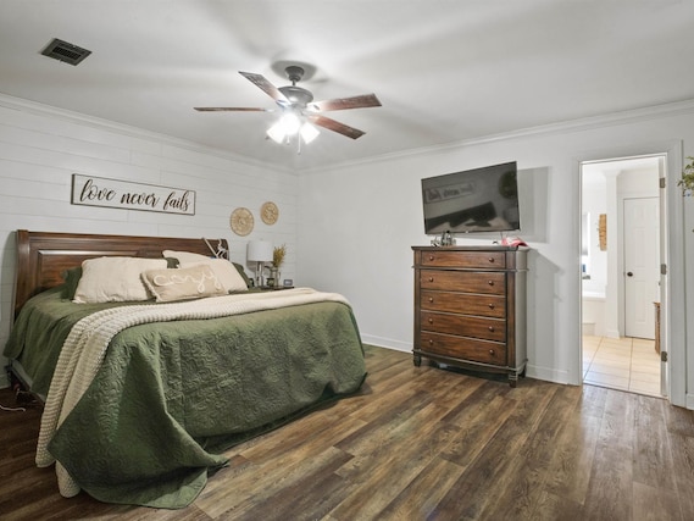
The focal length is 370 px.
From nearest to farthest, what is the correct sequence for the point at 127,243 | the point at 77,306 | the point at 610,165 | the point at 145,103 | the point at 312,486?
the point at 312,486 < the point at 77,306 < the point at 145,103 < the point at 127,243 < the point at 610,165

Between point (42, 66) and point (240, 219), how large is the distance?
251cm

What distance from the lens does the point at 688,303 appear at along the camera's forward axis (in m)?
2.96

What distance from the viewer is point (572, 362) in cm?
344

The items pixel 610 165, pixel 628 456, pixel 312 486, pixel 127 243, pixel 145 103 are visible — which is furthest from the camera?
pixel 610 165

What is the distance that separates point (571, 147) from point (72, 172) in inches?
183

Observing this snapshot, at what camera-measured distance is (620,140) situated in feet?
10.8

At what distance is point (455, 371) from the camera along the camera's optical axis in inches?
147

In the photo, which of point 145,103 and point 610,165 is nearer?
point 145,103

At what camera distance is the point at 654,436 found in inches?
96.9

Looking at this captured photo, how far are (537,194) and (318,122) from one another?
7.48 feet

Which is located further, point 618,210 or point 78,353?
point 618,210

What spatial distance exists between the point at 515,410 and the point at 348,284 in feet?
8.85

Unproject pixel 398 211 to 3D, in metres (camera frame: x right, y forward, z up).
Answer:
(0.63, 4.58, 0.60)

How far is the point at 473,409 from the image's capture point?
284cm

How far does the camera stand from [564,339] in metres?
3.49

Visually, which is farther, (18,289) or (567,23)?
(18,289)

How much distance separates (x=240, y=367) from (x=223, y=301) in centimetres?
61

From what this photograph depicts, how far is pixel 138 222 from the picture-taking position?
3.85 m

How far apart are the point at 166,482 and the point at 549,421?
2.49m

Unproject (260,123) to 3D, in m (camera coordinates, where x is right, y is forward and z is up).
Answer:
(-0.84, 3.58, 1.32)

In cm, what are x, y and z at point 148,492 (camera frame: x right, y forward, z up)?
(-96, 178, -112)

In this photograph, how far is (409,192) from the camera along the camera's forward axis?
177 inches
